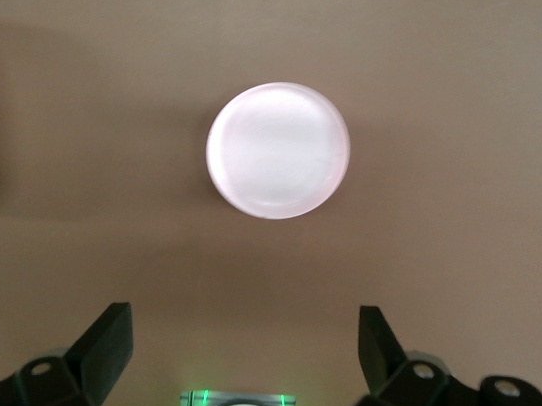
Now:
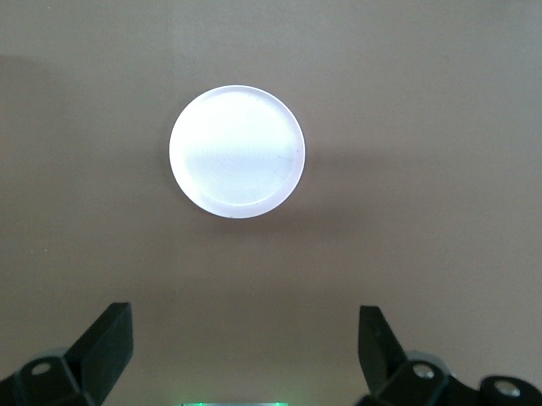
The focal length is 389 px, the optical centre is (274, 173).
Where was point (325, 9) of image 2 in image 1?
[386, 11]
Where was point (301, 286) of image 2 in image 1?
[323, 288]
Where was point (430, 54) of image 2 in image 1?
[485, 69]
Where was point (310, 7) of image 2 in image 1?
[371, 7]
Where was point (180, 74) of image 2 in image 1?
[226, 65]
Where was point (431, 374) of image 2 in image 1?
on the gripper
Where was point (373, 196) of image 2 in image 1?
[407, 206]
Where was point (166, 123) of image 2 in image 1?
[206, 114]
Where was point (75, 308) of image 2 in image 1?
[93, 293]
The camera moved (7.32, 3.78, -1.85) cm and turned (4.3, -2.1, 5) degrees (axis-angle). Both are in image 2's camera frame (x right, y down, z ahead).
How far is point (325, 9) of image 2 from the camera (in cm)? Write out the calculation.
Match in image 1: (386, 11)
Lens distortion: small
With the camera's turn undone = (386, 11) rotated by (-4.3, 2.1, -5) degrees = (385, 33)
Parallax in x = 385 - 325 = 60 px
Pixels from centre = 385 - 274 = 111 px
Depth = (focal length * move right - pixels from centre * move ahead) / parallax = (389 * 7.32 - 111 * (-1.85)) / 60 = (2847.48 - (-205.35)) / 60 = 3052.83 / 60 = 50.9 cm
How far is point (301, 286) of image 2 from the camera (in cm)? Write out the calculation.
Match in image 1: (323, 288)
Lens distortion: small
With the camera's turn undone = (323, 288) rotated by (-4.3, 2.1, -5) degrees = (350, 316)
Parallax in x = 350 - 301 = 49 px
Pixels from centre = 350 - 274 = 76 px
Depth = (focal length * move right - pixels from centre * move ahead) / parallax = (389 * 7.32 - 76 * (-1.85)) / 49 = (2847.48 - (-140.6)) / 49 = 2988.08 / 49 = 61.0 cm
